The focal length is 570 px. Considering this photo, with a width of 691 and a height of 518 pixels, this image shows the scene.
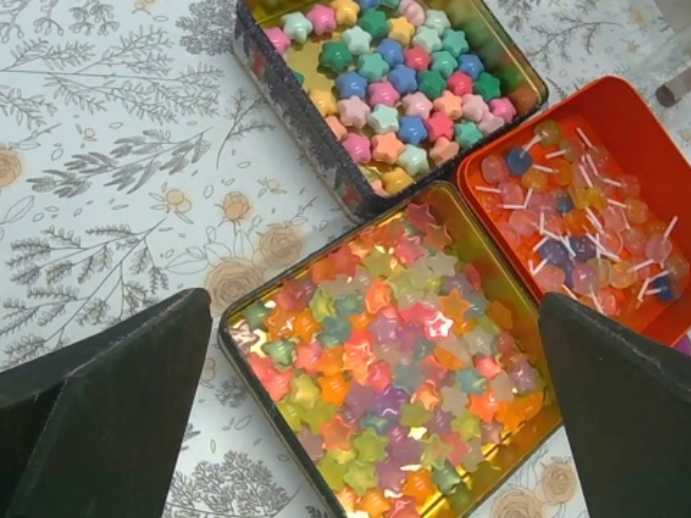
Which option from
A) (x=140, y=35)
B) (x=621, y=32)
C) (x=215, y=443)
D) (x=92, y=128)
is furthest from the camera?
(x=621, y=32)

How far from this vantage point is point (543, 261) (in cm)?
41.8

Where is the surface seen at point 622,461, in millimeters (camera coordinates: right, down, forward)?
(49, 36, 98)

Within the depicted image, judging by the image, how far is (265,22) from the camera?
40.4 cm

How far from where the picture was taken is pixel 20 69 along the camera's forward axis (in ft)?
1.197

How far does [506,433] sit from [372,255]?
149 millimetres

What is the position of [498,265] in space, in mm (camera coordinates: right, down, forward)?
(100, 4, 365)

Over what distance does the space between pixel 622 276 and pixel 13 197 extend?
42.7cm

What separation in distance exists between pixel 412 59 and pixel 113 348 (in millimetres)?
375

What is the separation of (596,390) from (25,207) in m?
0.341

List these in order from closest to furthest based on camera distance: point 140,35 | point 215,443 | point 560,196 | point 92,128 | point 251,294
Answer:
1. point 251,294
2. point 215,443
3. point 92,128
4. point 140,35
5. point 560,196

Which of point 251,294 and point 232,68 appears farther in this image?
point 232,68

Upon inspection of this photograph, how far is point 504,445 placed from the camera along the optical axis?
36.4 cm

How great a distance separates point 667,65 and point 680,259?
0.206 metres

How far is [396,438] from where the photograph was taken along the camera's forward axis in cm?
35.3

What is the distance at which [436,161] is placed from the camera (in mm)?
409

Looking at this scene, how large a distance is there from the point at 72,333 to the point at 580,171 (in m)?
0.383

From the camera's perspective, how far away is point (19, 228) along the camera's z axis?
1.119ft

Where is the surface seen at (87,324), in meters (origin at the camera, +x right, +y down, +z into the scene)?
(-0.149, 0.038, 0.337)

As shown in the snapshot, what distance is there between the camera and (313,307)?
35.8 centimetres

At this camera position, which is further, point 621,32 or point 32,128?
point 621,32

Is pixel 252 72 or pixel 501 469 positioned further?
pixel 252 72

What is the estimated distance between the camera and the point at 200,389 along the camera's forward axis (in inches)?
13.52
